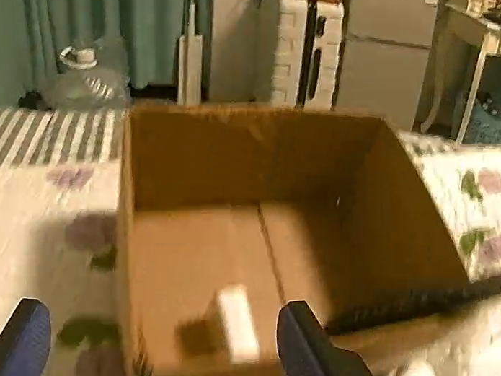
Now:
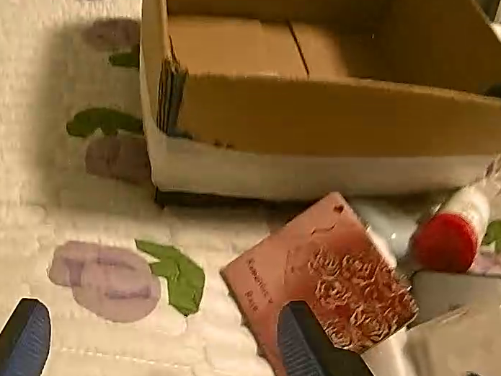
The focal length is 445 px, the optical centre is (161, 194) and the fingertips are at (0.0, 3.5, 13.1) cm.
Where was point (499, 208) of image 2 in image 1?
[445, 374]
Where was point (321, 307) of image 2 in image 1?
out of view
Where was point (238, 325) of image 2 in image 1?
out of view
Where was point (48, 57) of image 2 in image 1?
[35, 257]
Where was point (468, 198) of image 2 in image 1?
[416, 368]
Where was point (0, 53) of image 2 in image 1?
out of view
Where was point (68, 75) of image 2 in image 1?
[55, 278]
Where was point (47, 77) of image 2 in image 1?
[36, 282]
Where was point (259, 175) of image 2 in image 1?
out of view
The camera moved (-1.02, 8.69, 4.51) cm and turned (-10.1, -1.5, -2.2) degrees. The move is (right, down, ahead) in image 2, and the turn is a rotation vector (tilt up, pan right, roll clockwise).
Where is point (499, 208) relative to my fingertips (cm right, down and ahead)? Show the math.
In image 1: (445, 374)
Lens distortion: too large to triangulate
Depth ≈ 23.7 cm
Right of the camera ≈ 23.0 cm
Down from the camera ≈ 0.9 cm
Offset = (right, down, depth) − fingertips = (23.0, 0.9, 23.7) − (0.0, 3.5, 13.1) = (23.0, -2.6, 10.6) cm
Between the fingers? no
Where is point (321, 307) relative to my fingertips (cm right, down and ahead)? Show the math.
In image 1: out of view, so can't triangulate
Depth ≈ 17.6 cm
Right of the camera ≈ 6.8 cm
Down from the camera ≈ 4.8 cm
Offset = (right, down, depth) − fingertips = (6.8, 4.8, 17.6) − (0.0, 3.5, 13.1) = (6.8, 1.3, 4.5) cm
Between the fingers? no
